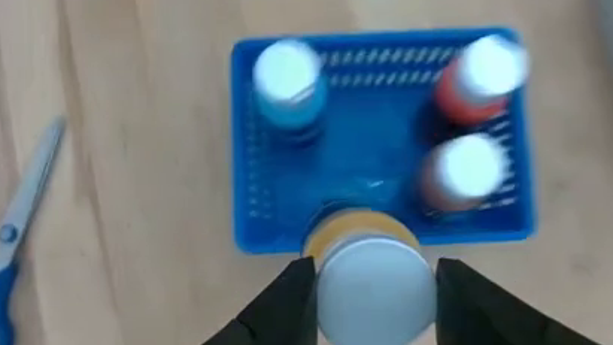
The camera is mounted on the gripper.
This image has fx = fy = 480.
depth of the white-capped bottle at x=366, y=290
9.6 cm.
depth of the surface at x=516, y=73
20.5 cm.
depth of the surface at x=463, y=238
23.6 cm.
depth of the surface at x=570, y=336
6.7 cm.
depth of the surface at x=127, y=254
30.2 cm.
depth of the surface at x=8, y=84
32.6 cm.
